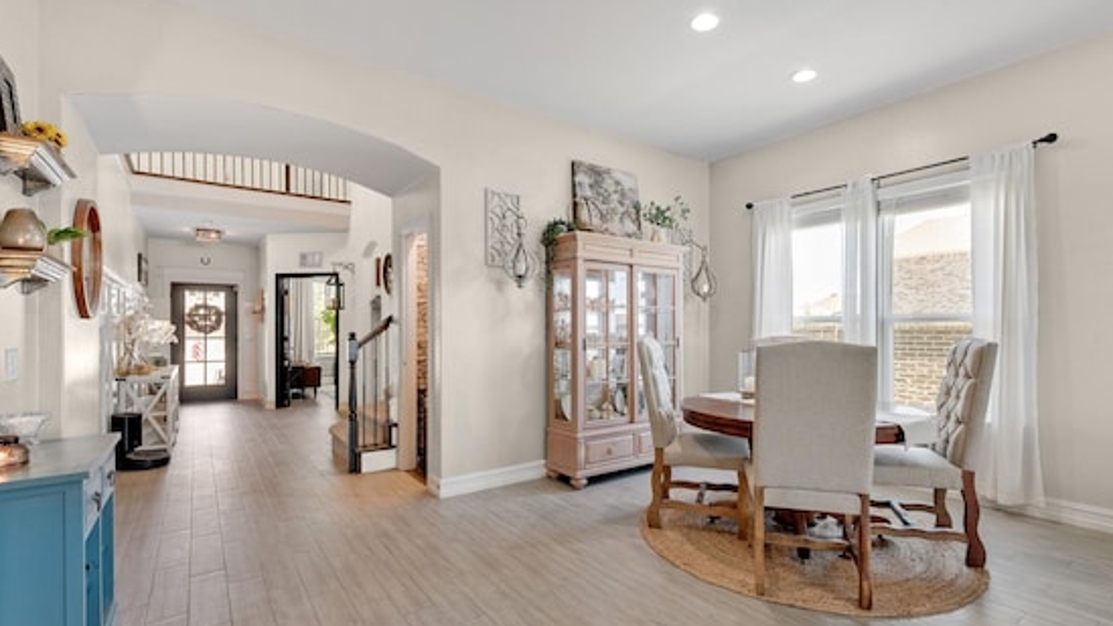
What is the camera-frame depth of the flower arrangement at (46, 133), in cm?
200.8
